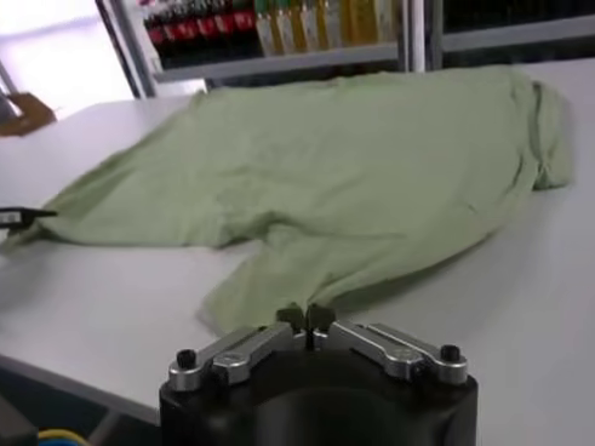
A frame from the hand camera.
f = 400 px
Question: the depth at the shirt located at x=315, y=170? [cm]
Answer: about 44.0 cm

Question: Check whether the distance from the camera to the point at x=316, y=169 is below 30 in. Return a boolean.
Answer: true

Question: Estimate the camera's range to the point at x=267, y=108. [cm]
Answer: about 64.0 cm

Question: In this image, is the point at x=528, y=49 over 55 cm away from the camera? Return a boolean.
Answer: true

